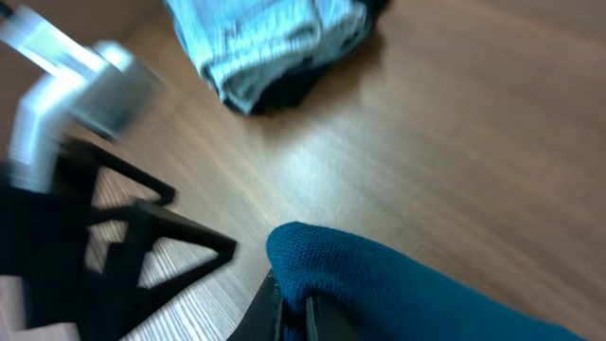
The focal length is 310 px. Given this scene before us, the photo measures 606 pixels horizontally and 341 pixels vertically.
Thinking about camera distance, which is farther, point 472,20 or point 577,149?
point 472,20

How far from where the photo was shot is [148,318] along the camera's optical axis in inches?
5.75

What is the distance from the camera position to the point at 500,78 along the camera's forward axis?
13.09 inches

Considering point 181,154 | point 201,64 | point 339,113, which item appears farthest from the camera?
point 181,154

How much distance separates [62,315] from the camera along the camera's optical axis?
13.0cm

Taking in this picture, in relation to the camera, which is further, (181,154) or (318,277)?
(181,154)

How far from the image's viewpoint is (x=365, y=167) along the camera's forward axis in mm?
344

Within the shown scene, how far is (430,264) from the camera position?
288 mm

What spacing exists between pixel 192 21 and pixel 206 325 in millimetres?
361

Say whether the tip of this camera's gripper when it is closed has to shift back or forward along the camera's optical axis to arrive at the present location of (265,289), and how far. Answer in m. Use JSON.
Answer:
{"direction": "back", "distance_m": 0.018}

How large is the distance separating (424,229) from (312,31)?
0.237 metres

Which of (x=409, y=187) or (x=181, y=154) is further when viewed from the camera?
(x=181, y=154)

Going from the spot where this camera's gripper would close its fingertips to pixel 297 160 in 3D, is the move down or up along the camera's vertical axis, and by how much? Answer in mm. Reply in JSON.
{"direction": "up", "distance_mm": 46}

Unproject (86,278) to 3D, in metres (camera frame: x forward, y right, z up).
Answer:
(0.132, -0.093, -0.048)

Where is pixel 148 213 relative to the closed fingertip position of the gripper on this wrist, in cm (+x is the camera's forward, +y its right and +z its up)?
(3.6, -6.5, 1.6)

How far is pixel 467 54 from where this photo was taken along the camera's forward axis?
13.96 inches

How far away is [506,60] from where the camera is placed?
33.8cm

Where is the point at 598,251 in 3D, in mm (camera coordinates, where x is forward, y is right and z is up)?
(254, 249, -68)

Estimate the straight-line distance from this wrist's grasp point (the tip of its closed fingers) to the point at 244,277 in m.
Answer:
0.265

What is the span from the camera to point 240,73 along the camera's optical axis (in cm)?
34.1

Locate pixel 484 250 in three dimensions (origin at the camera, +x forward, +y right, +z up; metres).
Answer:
(0.279, 0.169, -0.074)

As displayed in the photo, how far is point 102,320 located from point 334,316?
0.114m

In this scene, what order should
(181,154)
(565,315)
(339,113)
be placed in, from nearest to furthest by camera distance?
(565,315) < (339,113) < (181,154)

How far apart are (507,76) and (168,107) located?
0.454 m

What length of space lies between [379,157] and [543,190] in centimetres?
15.3

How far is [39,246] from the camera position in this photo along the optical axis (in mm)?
128

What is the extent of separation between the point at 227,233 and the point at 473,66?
1.126ft
